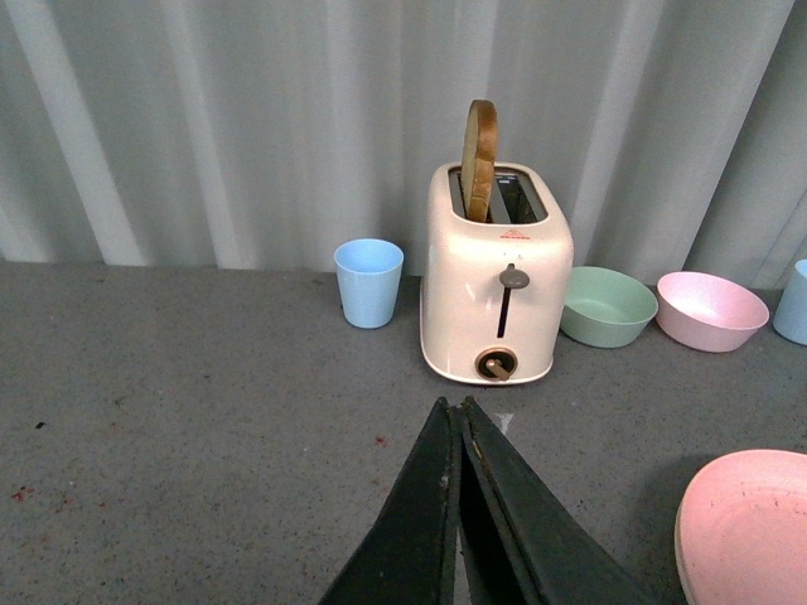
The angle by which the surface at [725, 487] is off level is 49 degrees.
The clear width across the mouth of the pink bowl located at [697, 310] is 112 millimetres.
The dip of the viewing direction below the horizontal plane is 33 degrees.
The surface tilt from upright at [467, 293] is 0 degrees.
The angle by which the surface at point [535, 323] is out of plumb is 1 degree.
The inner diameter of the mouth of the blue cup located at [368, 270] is 70 millimetres.
